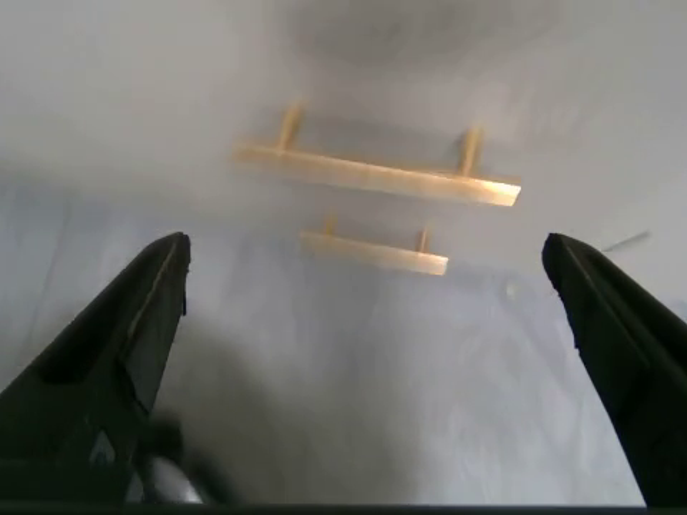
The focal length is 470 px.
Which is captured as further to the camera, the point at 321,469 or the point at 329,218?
the point at 321,469

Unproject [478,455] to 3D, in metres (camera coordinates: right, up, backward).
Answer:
(0.176, -0.258, -0.610)

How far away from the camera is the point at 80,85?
29.0 centimetres

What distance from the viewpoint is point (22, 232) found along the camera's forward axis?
72.5 centimetres

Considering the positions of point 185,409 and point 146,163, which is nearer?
point 146,163

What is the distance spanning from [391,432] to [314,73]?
1.701 feet

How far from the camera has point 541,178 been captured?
11.89 inches

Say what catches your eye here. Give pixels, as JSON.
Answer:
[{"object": "bottom drawer handle", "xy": [372, 256]}]

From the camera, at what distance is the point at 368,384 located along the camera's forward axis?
0.642 meters

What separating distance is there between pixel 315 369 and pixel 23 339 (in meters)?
0.446

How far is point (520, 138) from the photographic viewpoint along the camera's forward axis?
25.9cm

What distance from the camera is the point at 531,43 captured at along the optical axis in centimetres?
18.5

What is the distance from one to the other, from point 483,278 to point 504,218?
28.5cm

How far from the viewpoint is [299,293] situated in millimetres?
674

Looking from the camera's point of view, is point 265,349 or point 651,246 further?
point 265,349

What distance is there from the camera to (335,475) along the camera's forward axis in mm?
633

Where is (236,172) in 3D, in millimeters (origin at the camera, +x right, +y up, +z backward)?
(-91, 73, -398)

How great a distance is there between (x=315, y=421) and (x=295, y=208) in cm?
32.2
